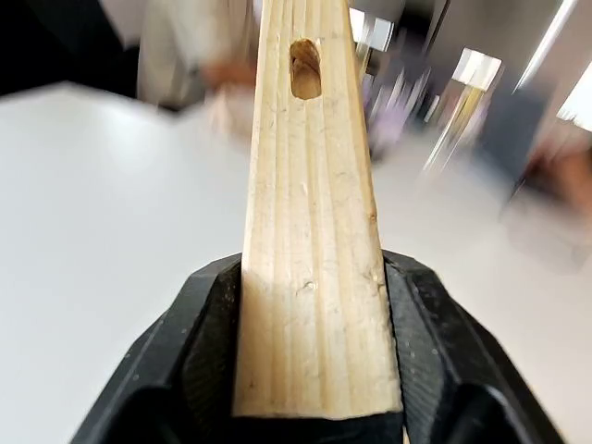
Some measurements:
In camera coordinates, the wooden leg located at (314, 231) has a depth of 84mm.
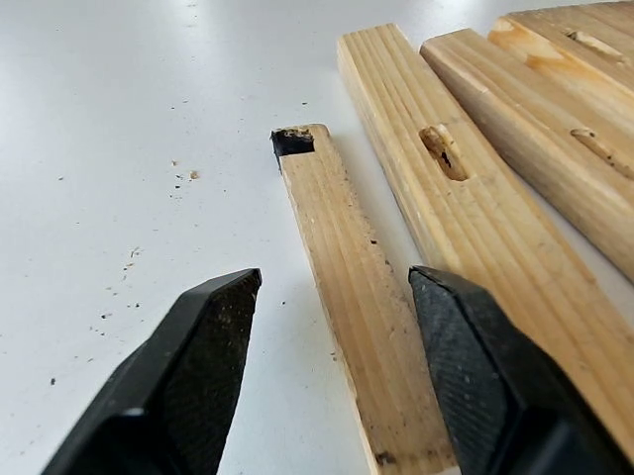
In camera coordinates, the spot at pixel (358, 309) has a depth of 99mm.
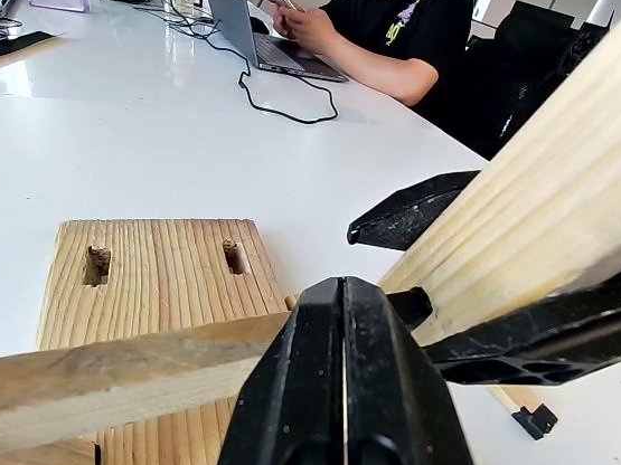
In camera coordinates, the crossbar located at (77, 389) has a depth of 99mm.
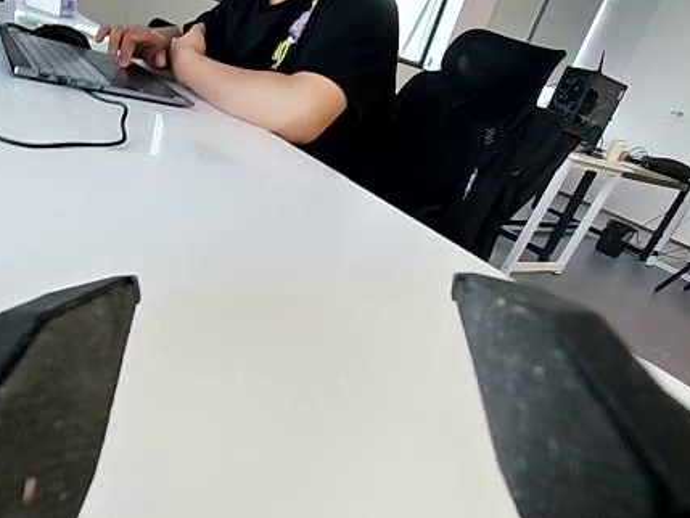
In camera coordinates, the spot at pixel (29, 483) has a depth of 60mm.
